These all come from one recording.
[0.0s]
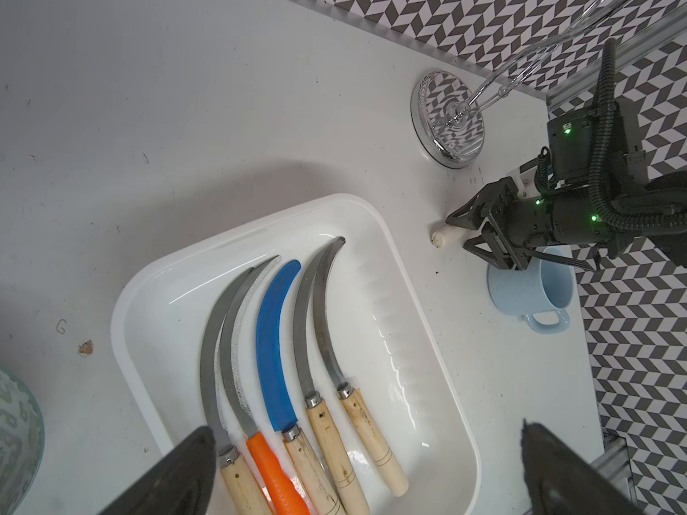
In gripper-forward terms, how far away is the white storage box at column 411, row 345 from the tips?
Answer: The white storage box at column 411, row 345 is 8.8 inches ahead.
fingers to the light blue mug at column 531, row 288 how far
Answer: Around 16.9 inches, I'd say.
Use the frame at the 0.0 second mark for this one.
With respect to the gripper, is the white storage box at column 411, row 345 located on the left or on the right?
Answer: My answer: right.
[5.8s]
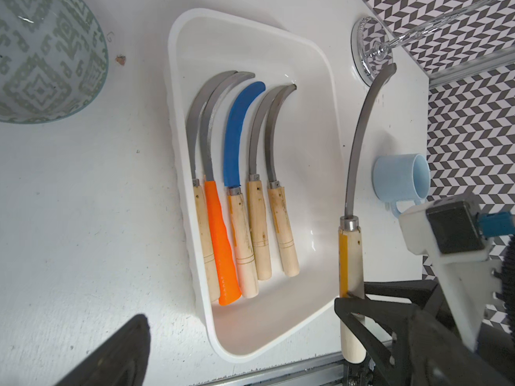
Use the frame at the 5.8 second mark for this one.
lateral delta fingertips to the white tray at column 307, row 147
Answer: 3.0 inches right, more or less.
